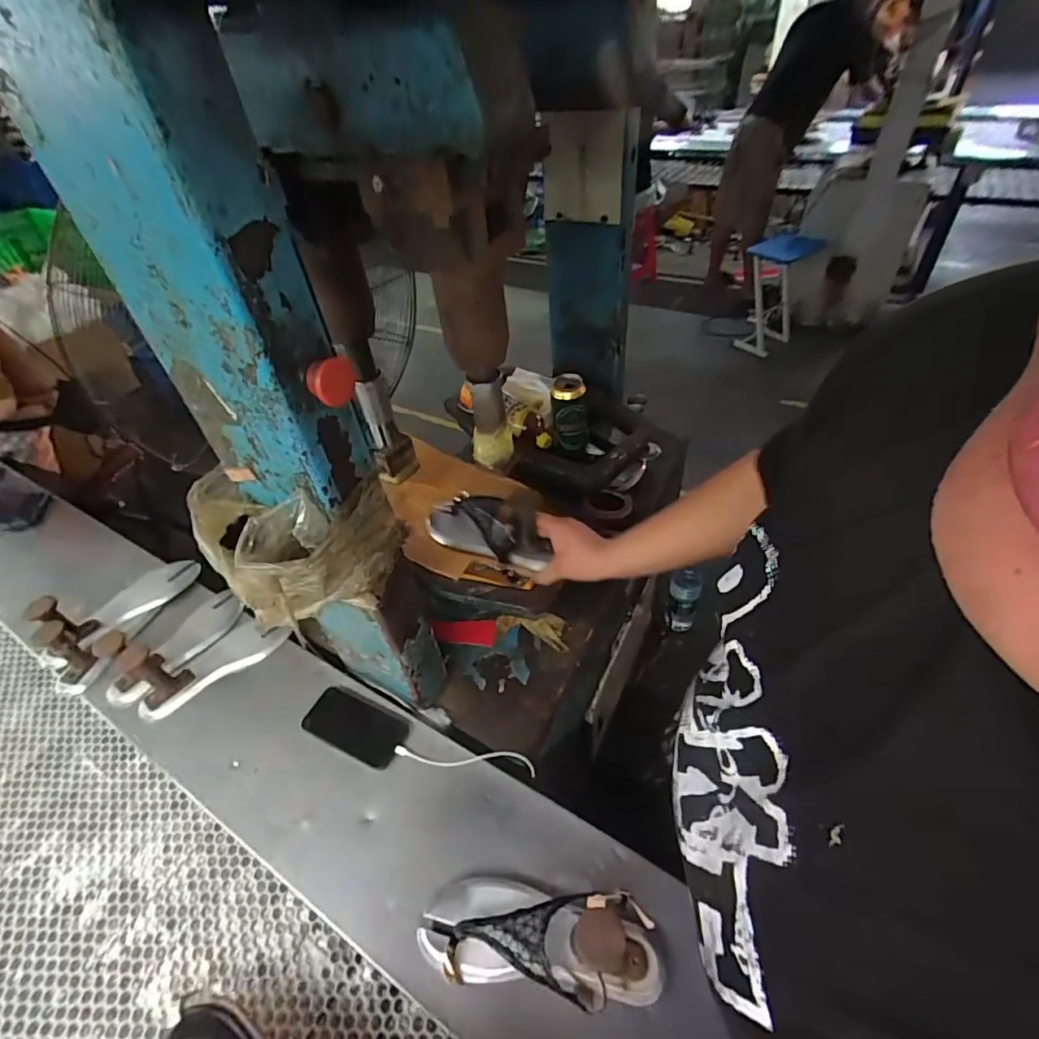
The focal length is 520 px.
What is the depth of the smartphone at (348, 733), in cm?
75.6
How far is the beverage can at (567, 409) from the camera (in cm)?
97.9
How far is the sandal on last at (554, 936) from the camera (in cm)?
53.2
